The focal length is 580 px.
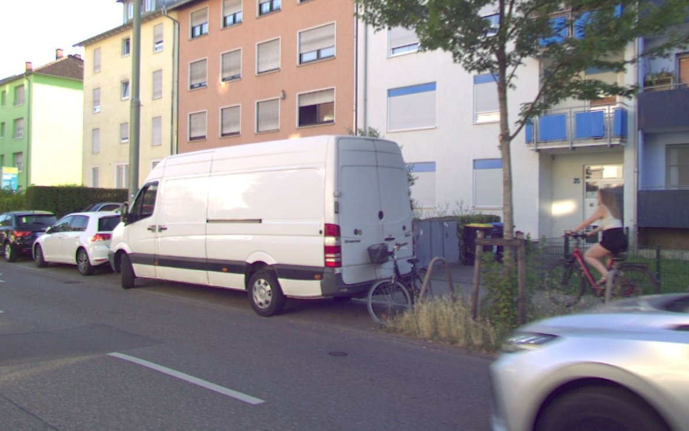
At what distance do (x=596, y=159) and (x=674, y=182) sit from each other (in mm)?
2348

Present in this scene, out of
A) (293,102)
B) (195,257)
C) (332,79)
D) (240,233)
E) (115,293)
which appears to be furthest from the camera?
(293,102)

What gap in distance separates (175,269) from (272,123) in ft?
57.7

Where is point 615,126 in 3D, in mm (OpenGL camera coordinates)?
(7600, 2420, -16153)

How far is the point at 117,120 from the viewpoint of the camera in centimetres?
3722

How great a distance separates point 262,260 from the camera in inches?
341

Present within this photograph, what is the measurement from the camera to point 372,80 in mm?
22900

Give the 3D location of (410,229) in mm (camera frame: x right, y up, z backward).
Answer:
(1022, -209, -8946)

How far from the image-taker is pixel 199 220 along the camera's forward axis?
978cm

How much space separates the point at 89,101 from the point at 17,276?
94.8 feet

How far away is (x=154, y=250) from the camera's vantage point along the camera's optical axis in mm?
10763

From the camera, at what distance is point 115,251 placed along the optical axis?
38.6 feet

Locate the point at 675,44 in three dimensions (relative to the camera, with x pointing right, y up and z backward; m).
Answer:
(3.59, 1.81, -6.23)

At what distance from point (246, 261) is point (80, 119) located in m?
46.0

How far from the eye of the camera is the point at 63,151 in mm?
48091

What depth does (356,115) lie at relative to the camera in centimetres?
2345

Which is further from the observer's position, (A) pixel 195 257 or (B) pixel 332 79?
(B) pixel 332 79

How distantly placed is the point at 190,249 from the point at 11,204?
22454mm

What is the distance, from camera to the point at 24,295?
36.0ft

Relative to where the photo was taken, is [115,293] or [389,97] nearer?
[115,293]

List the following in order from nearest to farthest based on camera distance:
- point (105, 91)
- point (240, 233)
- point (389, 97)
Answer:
1. point (240, 233)
2. point (389, 97)
3. point (105, 91)

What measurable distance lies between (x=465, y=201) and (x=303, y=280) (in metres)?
13.0

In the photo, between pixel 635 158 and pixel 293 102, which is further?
pixel 293 102
